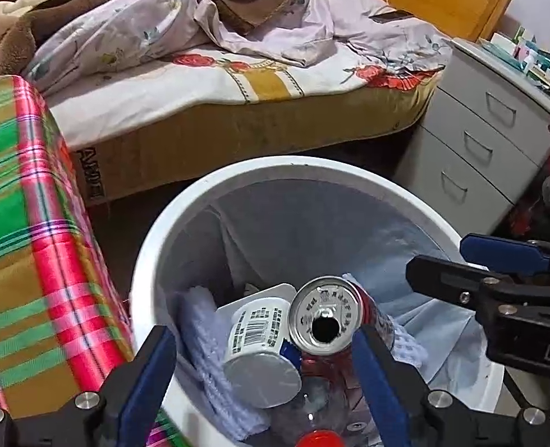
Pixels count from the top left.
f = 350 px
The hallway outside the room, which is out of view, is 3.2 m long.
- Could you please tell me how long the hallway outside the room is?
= 3.2 m
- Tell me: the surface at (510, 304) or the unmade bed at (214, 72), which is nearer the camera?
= surface at (510, 304)
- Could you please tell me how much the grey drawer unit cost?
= Sorry, I can't tell what the drawer unit cost from a photo.
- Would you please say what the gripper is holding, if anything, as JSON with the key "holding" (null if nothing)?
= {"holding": null}
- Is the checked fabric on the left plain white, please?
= No, it isn't.
